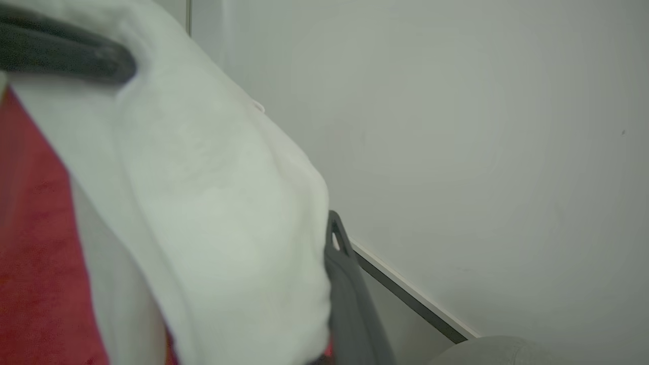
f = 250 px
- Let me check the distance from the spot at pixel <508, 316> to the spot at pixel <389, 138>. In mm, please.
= 499
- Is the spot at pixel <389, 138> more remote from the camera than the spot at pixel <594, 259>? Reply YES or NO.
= YES.
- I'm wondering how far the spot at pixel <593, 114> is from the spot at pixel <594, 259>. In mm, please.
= 253
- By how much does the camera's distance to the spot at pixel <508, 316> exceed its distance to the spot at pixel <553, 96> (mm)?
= 157
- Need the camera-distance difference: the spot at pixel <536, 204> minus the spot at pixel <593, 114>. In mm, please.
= 88
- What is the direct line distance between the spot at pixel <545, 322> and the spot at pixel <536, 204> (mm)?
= 265
